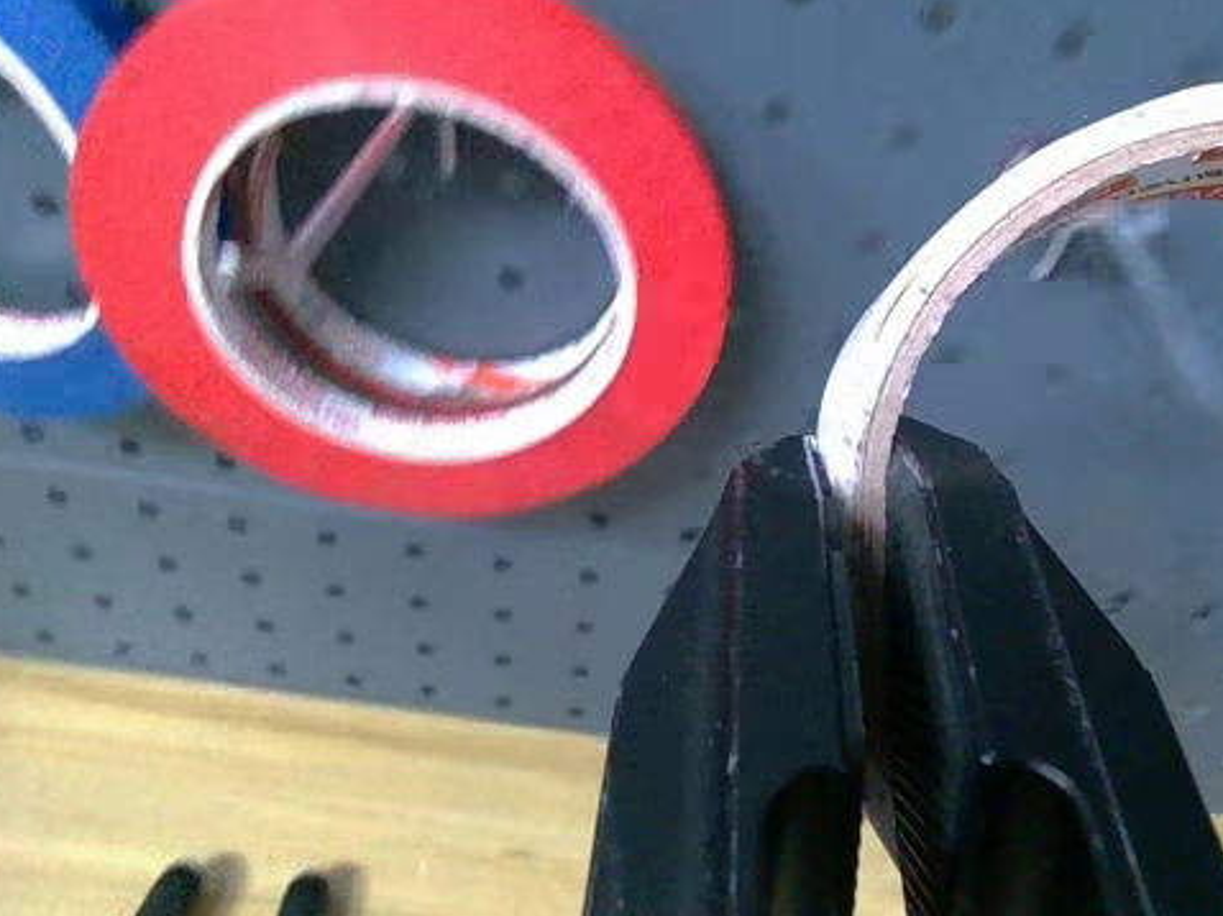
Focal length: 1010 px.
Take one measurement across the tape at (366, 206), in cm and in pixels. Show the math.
Physical size ~ 12.3 cm
Opposite edges: (130, 49), (679, 415)
Size in pixels = sqrt((679 - 130)**2 + (415 - 49)**2) = 660 px
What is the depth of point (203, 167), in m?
0.183
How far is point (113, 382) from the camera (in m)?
0.227
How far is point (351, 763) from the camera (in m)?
0.317
